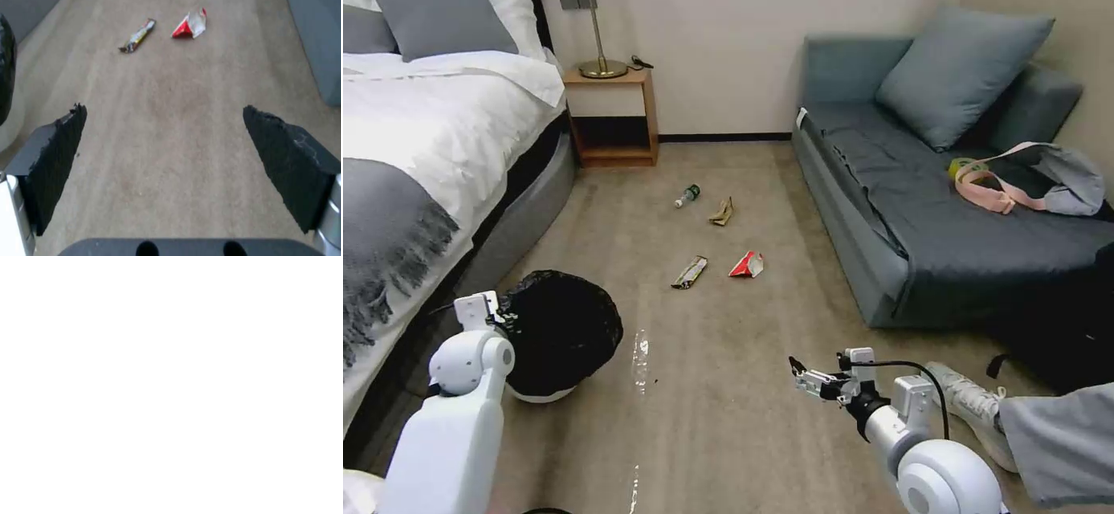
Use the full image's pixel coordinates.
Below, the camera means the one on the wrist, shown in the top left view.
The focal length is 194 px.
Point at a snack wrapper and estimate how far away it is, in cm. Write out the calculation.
Position in the image: (137, 35)
Edges: (123, 52), (155, 21)
Span in pixels = √((155 - 123)² + (52 - 21)²) = 45 px
Physical span ≈ 18.1 cm
Distance from the camera = focal length × physical span / span in pixels = 194 × 18.1 / 45 = 78.0 cm
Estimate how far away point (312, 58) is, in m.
0.554
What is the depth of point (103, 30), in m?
0.916
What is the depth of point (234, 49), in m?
0.671
